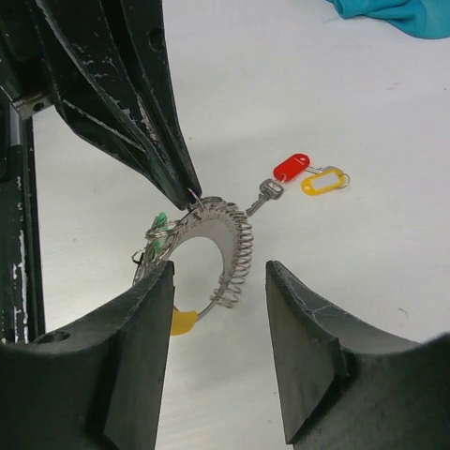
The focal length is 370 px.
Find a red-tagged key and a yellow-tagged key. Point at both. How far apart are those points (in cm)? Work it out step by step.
Red-tagged key: at (298, 161), depth ≈ 40.3 cm
Yellow-tagged key: at (332, 178), depth ≈ 39.1 cm
Difference across the image ≈ 3.9 cm
Depth difference = 40.3 - 39.1 = 1.2 cm
Distance = sqrt(difference across the image^2 + depth difference^2) = sqrt(3.9^2 + 1.2^2) = 4.1 cm
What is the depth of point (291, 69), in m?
0.484
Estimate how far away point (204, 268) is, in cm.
34.3
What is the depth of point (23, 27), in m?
0.139
